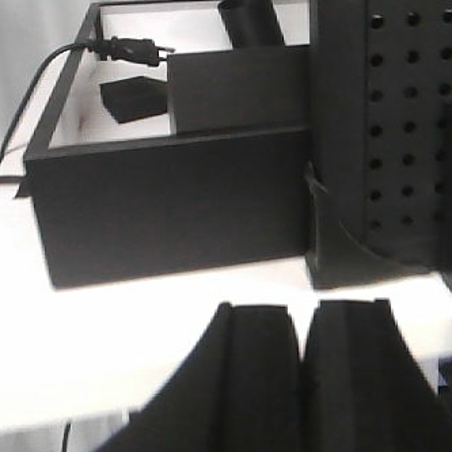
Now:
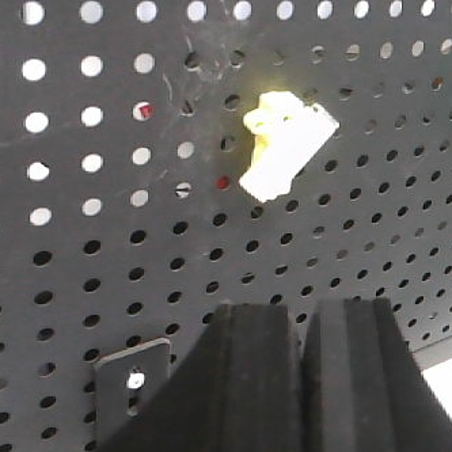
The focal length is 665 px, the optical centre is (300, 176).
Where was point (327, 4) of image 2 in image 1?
out of view
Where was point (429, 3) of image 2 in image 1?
out of view
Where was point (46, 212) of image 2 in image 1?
out of view
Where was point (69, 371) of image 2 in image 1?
[427, 101]
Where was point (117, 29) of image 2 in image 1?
out of view
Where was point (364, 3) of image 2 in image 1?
out of view
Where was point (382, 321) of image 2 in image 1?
on the gripper
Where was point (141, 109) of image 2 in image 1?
out of view
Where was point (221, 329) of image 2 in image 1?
on the gripper
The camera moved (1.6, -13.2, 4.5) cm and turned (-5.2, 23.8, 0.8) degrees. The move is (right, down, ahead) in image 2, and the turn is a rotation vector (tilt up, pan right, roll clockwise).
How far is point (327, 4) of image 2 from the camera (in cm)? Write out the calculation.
In image 1: out of view, so can't triangulate
Estimated depth ≈ 23.2 cm
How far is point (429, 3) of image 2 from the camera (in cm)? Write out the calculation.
In image 1: out of view, so can't triangulate
Estimated depth ≈ 25.8 cm
